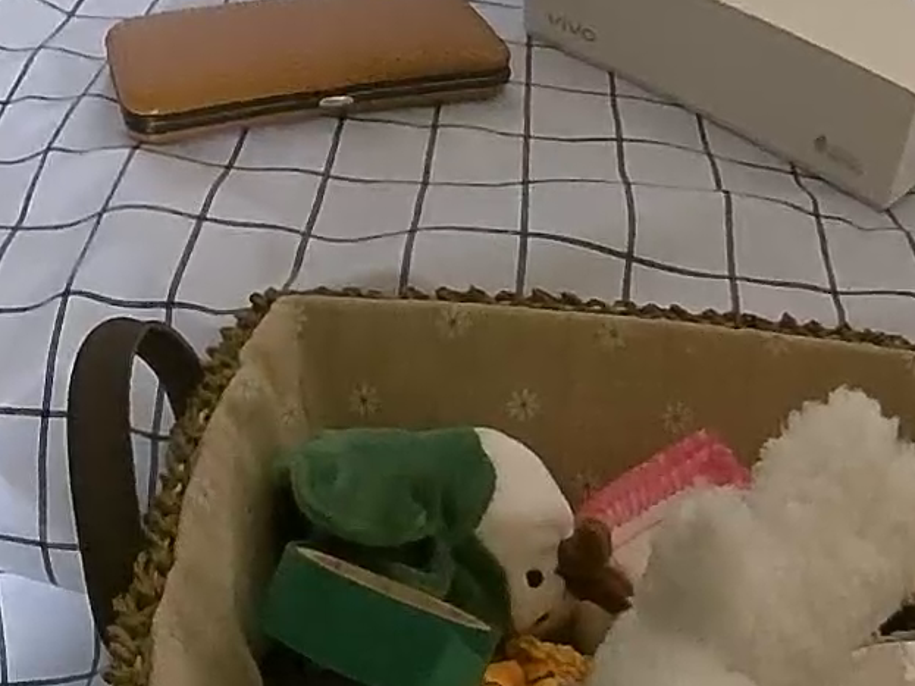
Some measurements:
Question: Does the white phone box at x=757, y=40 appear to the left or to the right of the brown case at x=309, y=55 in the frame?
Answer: Right

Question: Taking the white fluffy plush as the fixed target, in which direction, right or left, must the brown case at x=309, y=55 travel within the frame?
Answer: Right

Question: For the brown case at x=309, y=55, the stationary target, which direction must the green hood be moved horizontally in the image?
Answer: Left

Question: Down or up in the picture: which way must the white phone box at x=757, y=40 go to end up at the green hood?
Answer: Down

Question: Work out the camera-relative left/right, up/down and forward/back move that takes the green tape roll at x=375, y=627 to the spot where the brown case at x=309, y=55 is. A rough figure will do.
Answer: Left 0 inches / up 7 inches / forward 7 inches

